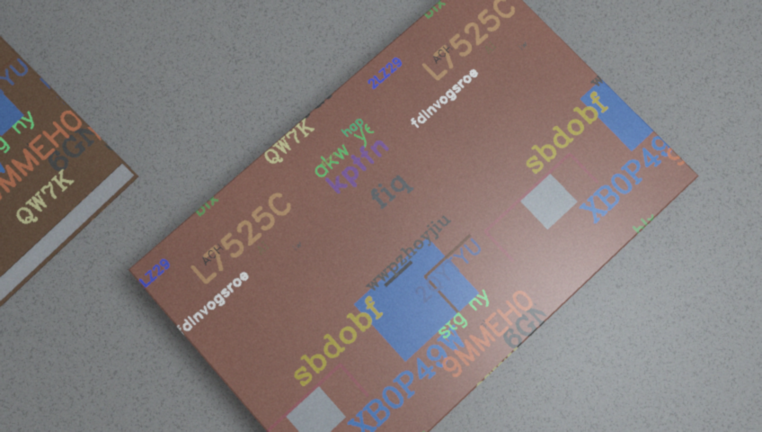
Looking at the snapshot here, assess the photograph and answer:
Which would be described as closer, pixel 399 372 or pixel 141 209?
pixel 399 372

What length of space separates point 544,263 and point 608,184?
1.97 inches

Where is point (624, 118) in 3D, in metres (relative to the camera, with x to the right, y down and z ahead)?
(0.120, -0.048, 0.408)

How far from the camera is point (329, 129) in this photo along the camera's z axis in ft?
1.336

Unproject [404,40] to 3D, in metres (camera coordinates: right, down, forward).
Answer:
(0.012, -0.087, 0.416)

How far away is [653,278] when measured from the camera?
1.376ft

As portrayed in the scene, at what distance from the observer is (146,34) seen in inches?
17.46

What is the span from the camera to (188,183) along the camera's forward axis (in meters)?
0.429

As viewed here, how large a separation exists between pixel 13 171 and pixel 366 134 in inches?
6.72

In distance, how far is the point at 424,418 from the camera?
0.382 meters

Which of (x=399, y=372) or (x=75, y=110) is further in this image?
(x=75, y=110)

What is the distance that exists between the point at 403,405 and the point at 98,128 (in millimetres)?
213

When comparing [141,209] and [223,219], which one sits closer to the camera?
[223,219]

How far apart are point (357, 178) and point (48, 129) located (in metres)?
0.152

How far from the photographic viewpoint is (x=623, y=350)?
0.413 metres

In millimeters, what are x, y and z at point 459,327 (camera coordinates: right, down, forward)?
(37, 52, 390)

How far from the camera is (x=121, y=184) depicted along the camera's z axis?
0.425 meters

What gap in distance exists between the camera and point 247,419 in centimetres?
40.7

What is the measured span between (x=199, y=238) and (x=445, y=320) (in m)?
0.123

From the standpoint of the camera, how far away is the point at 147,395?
0.409 m

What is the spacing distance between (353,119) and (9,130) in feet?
0.548
